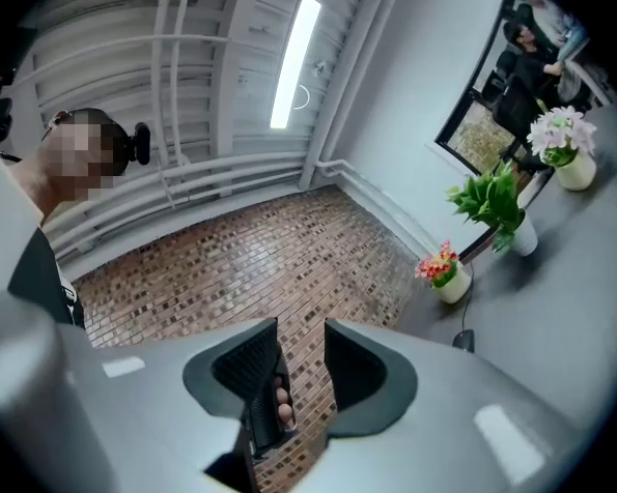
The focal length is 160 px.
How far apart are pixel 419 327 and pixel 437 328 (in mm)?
101

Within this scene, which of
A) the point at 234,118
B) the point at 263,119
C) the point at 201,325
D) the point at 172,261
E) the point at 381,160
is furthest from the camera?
the point at 381,160

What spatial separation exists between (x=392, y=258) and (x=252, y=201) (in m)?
1.947

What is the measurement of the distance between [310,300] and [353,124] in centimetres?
245.0

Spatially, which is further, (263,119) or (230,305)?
(263,119)

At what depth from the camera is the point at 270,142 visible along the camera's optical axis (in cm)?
187.3

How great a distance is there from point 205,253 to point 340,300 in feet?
4.229

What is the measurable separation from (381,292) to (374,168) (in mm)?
1709

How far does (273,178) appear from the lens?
1.883m

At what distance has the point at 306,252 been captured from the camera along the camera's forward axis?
1596 mm

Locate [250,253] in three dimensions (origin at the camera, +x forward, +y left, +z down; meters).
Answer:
(1.391, 0.536, 0.064)

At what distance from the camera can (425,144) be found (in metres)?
1.474

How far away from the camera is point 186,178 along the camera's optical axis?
124.4 cm

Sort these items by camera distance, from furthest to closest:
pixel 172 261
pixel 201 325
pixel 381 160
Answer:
pixel 381 160
pixel 172 261
pixel 201 325

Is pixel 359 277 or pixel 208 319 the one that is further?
pixel 359 277

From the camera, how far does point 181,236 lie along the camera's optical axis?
1.238 m

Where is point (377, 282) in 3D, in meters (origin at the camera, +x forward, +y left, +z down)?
(1.651, -0.771, 0.398)

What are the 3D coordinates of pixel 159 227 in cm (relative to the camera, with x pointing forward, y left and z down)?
(119.4, 149.7, -18.5)

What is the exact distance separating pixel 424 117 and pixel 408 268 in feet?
6.445

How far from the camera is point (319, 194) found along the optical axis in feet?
7.721

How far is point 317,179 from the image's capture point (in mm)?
2302

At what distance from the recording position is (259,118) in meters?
1.503

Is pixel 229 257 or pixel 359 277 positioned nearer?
pixel 229 257
